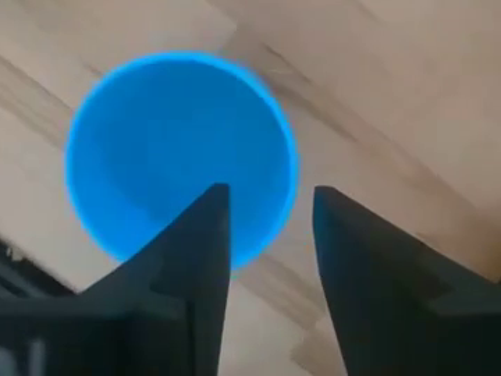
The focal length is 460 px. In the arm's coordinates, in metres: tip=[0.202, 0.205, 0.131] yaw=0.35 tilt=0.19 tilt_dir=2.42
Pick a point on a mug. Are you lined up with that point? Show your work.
Mug: pixel (178, 151)
Spot straight below the gripper: (283, 110)
Offset right in the picture ≈ -0.051 m
Offset up in the picture ≈ -0.015 m
Picture right, in the arm's axes = (cos(yaw), sin(yaw)) = (cos(0.35), sin(0.35)) = (0.939, 0.343)
Picture up, in the arm's axes = (-sin(yaw), cos(yaw)) = (-0.343, 0.939)
Move = offset right * picture right + offset up * picture up = -0.051 * (0.939, 0.343) + (-0.015) * (-0.343, 0.939) = (-0.043, -0.032) m
Target = tip + move = (0.202, 0.205) + (-0.043, -0.032) = (0.159, 0.173) m
Distance to move = sqrt((-0.043)^2 + (-0.032)^2) = 0.054 m
Lined up (within 0.02 m)? 0.054 >= 0.02, so no
